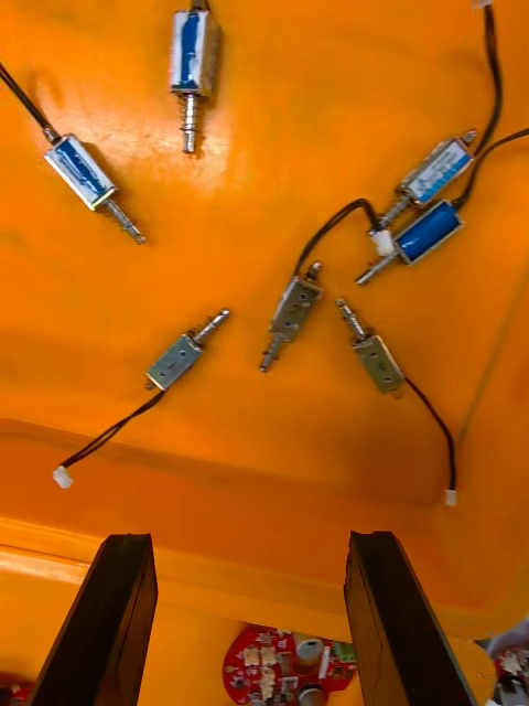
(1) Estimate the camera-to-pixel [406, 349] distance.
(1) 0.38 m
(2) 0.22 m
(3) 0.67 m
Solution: 2
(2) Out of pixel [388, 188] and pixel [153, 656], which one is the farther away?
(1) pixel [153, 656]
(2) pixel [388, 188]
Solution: 1
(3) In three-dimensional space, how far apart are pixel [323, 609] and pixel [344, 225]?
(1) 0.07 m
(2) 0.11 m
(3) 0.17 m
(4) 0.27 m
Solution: 3
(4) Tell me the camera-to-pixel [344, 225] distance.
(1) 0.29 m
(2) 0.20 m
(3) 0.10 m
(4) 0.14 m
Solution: 2
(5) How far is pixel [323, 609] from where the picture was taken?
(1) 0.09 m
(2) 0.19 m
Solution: 2
